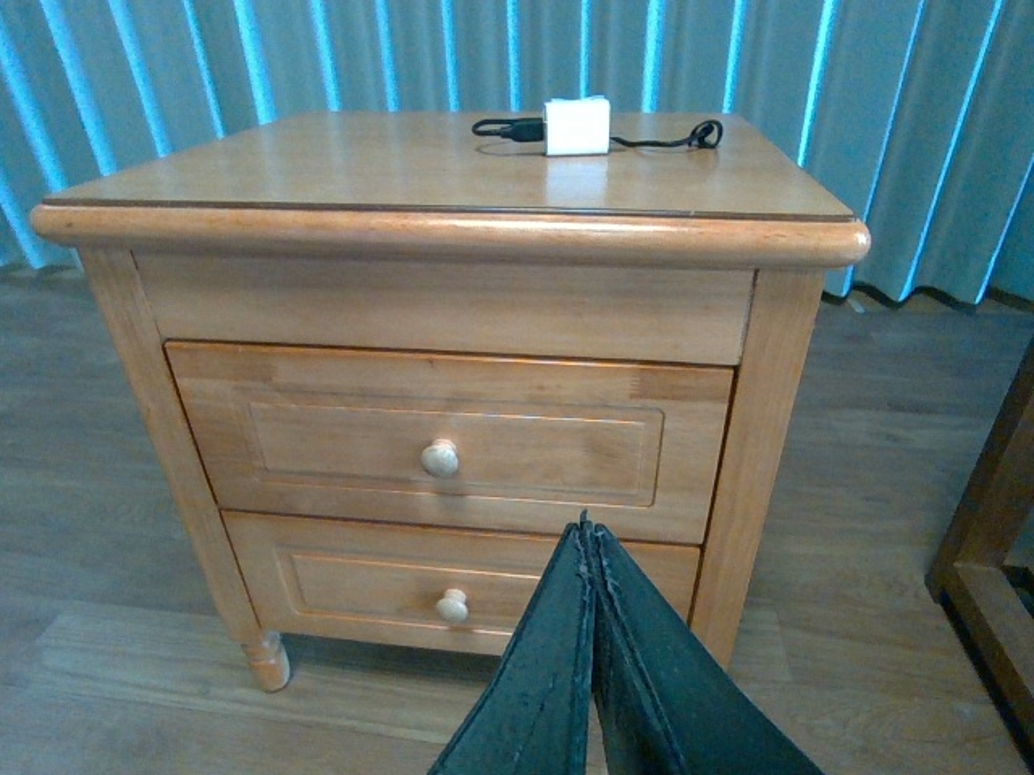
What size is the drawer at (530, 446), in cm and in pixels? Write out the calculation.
Physical size ≈ 37.0 cm
Edges: (193, 430), (718, 456)
Size in the image = √((718 - 193)² + (456 - 430)²) = 526 px
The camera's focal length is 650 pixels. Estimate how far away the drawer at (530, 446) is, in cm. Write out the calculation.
Depth = focal length · physical size / size in the image = 650 · 37.0 / 526 = 45.7 cm
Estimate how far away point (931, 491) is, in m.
0.90
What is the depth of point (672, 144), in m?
0.48
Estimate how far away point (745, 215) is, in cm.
33.9
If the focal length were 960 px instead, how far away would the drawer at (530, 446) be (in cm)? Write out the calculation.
Depth = focal length · physical size / size in the image = 960 · 37.0 / 526 = 67.5 cm
